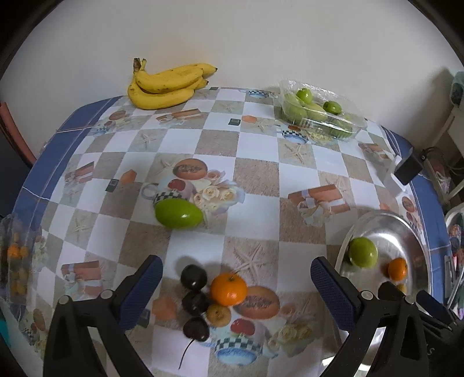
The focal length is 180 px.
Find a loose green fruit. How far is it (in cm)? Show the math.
Position in the image: (179, 214)
Opposite edges: (179, 198), (179, 229)
Span in pixels = 229 - 198 = 31 px
True span ≈ 3.6 cm
Distance from the camera = focal length * true span / span in pixels = 180 * 3.6 / 31 = 20.9 cm
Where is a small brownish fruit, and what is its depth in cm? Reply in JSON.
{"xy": [219, 315], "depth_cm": 15.0}
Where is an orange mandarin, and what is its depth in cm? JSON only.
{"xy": [228, 289], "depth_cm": 15.6}
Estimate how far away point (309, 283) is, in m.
0.188
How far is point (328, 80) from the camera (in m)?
0.329
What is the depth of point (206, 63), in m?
0.338
